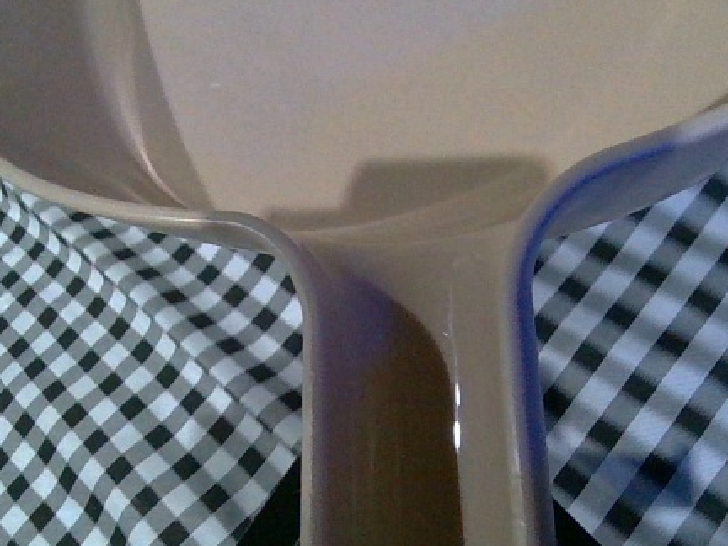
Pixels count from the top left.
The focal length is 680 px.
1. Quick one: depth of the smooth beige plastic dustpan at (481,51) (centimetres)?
17.8 cm.
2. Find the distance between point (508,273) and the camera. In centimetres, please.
8.2 cm.
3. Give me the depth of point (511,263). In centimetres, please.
8.2 cm.
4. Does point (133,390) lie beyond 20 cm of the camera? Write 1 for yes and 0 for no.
1
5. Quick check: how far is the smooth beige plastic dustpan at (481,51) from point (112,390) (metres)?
0.222 m.
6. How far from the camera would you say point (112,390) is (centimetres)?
30.3 cm.
